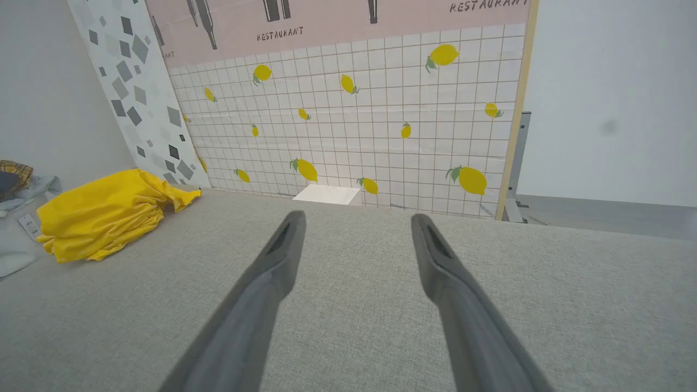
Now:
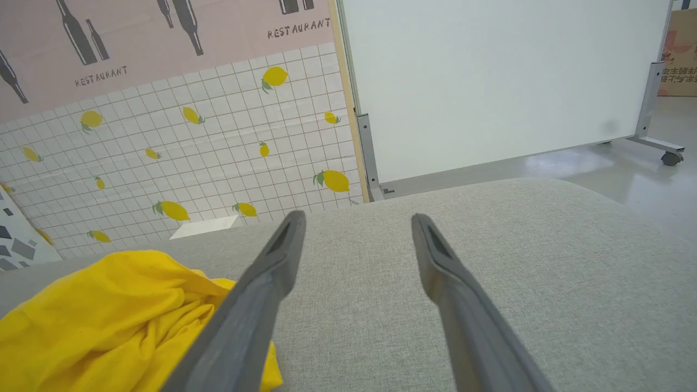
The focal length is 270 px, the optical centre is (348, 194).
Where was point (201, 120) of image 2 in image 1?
[355, 90]
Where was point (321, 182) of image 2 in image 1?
[455, 177]
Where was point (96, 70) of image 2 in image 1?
[276, 27]
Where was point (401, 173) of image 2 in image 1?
[549, 189]
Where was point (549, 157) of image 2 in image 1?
out of view
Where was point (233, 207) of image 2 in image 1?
[358, 180]
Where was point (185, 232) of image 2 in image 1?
[308, 193]
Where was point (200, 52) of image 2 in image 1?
[374, 20]
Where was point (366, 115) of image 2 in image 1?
[528, 114]
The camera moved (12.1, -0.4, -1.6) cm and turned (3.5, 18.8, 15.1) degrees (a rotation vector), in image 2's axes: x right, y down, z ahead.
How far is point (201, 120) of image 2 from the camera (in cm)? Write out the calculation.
Same point in image 1: (355, 90)
Lens distortion: small
With the camera's turn undone = (355, 90) rotated by (-3.5, -18.8, -15.1) degrees = (239, 116)
Parallax in x = 239 - 201 = 38 px
Pixels from centre = 239 - 348 = -109 px
Depth = (focal length * move right - pixels from centre * move ahead) / parallax = (270 * 12.1 - (-109) * (-1.6)) / 38 = (3267 - 174.4) / 38 = 3092.6 / 38 = 81.4 cm
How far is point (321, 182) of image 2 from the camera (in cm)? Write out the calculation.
Same point in image 1: (455, 177)
Lens distortion: small
With the camera's turn undone = (455, 177) rotated by (-3.5, -18.8, -15.1) degrees = (357, 180)
Parallax in x = 357 - 321 = 36 px
Pixels from centre = 357 - 348 = 9 px
Depth = (focal length * move right - pixels from centre * move ahead) / parallax = (270 * 12.1 - 9 * (-1.6)) / 36 = (3267 - (-14.4)) / 36 = 3281.4 / 36 = 91.2 cm
